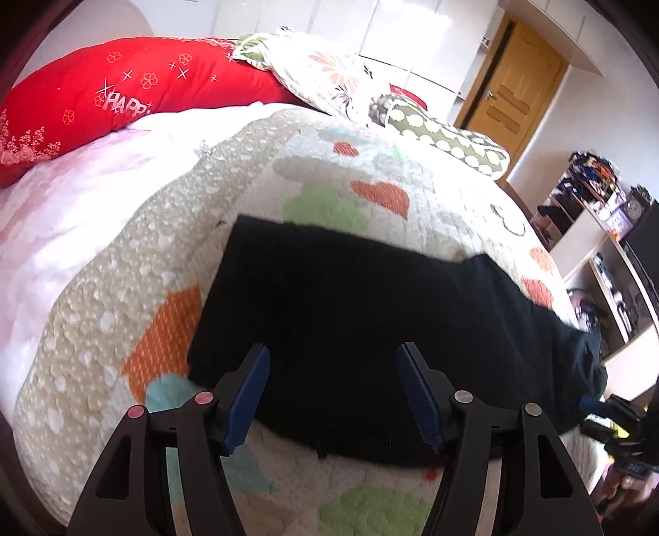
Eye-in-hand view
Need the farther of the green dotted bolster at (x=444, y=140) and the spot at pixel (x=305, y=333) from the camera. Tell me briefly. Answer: the green dotted bolster at (x=444, y=140)
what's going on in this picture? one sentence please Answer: a gripper's black jaws reach over a bed where a piece of dark fabric lies on a patchwork-style quilt, with pillows, a door and cluttered shelves behind.
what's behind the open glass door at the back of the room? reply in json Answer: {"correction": "the door at the back isn't glass, it looks like brown wood with panels, and it's not clear what's behind it"}
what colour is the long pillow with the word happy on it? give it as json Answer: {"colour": "red"}
